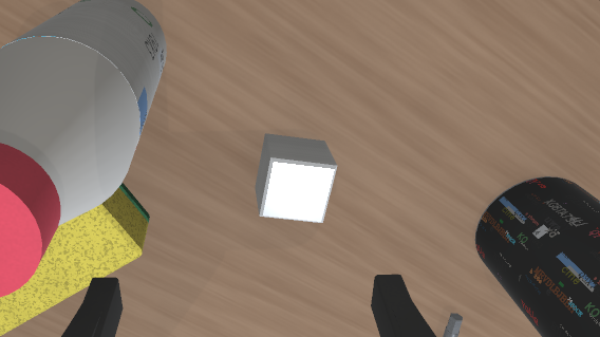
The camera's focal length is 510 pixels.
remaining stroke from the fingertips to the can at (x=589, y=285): 59 mm
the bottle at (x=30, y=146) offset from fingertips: Left: 47 mm, up: 45 mm and back: 5 mm
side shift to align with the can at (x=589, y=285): Right: 142 mm
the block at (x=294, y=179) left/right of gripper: Right
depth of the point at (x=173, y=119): 255 mm
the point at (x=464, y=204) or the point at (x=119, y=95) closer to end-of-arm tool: The point at (x=119, y=95)
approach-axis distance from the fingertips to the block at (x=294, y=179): 102 mm
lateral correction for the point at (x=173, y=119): Left
